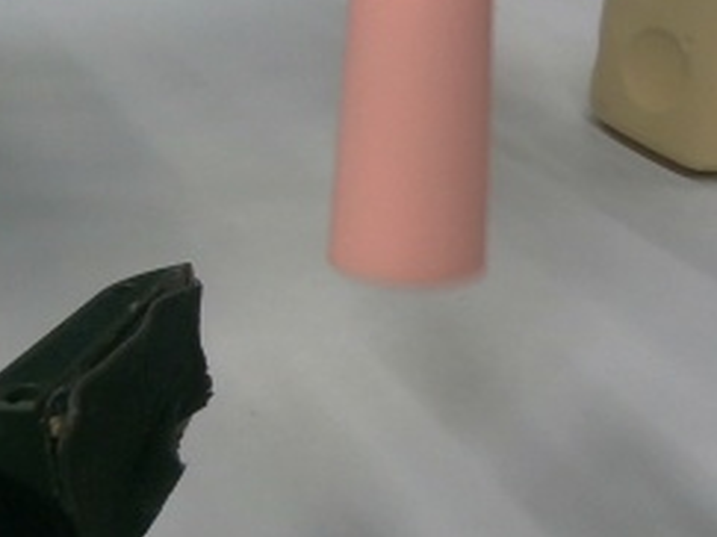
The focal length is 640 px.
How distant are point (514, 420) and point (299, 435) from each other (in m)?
0.064

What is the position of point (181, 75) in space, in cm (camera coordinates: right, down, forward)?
(-9.8, -10.8, 36.5)

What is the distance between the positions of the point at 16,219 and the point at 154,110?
93 mm

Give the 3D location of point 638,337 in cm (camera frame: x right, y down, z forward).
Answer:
(9.3, 2.3, 20.6)

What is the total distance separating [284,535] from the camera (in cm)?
17.0

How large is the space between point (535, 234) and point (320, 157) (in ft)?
0.349

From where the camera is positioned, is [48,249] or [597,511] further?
[48,249]

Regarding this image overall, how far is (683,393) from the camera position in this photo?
7.45 inches

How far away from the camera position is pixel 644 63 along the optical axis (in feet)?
0.836

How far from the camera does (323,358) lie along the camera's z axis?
0.694ft

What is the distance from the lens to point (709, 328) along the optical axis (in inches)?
8.12

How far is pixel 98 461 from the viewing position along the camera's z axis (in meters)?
0.069

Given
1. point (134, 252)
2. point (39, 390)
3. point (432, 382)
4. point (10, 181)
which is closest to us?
point (39, 390)

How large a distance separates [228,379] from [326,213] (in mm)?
87

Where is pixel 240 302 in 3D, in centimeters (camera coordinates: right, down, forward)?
(-4.2, 1.2, 23.4)

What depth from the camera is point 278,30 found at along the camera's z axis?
1.316ft

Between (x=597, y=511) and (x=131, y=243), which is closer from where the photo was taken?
(x=597, y=511)

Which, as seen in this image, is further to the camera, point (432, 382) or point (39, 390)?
point (432, 382)

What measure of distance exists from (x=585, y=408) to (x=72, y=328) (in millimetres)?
155

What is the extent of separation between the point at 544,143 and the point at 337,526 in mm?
199

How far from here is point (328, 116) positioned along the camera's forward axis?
32.2 cm

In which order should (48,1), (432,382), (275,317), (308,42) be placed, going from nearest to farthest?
1. (432,382)
2. (275,317)
3. (308,42)
4. (48,1)

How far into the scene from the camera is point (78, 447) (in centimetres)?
6.6
